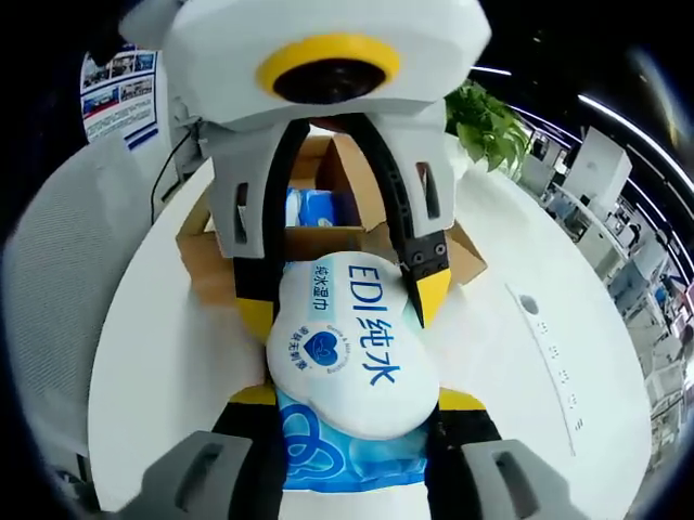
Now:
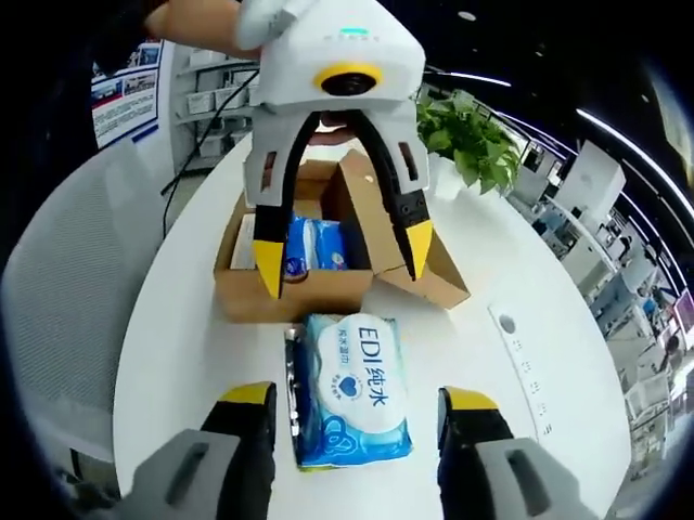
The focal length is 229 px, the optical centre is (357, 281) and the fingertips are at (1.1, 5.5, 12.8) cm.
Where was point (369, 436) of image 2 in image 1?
[366, 445]
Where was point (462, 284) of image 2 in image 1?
[476, 252]
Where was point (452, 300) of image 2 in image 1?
[468, 272]
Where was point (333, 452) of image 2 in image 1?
[299, 473]
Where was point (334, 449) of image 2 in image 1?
[300, 468]
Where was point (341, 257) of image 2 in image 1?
[329, 222]
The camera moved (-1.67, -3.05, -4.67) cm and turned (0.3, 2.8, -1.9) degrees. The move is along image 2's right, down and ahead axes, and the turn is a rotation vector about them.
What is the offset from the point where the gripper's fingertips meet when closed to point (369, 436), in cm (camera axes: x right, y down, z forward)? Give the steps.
Same point in image 1: (366, 445)
Lens distortion: too large to triangulate
Depth ≈ 14.5 cm
Right of the camera ≈ 0.9 cm
Down from the camera ≈ 11.8 cm
Offset = (right, down, depth) − fingertips = (0.9, 11.8, 14.5) − (1.1, 5.5, 12.8) = (-0.2, 6.3, 1.7) cm
Would closing now pinch that exact spot? no
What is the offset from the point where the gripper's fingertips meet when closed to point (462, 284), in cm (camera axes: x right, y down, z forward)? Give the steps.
Same point in image 1: (476, 252)
Lens distortion: too large to triangulate
Depth ≈ 30.1 cm
Right of the camera ≈ 14.9 cm
Down from the camera ≈ 0.4 cm
Offset = (right, down, depth) − fingertips = (14.9, 0.4, 30.1) − (1.1, 5.5, 12.8) = (13.8, -5.1, 17.3) cm
Would closing now pinch that exact spot? no
